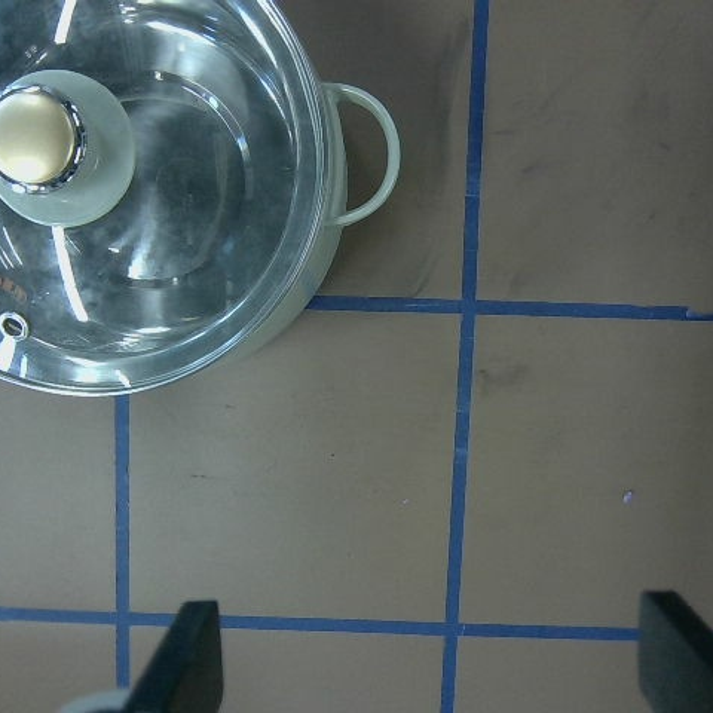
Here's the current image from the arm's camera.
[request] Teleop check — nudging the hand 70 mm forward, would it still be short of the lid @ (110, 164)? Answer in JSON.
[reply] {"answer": true}
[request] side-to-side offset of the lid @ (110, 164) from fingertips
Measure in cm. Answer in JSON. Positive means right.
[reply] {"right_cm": -12.8}
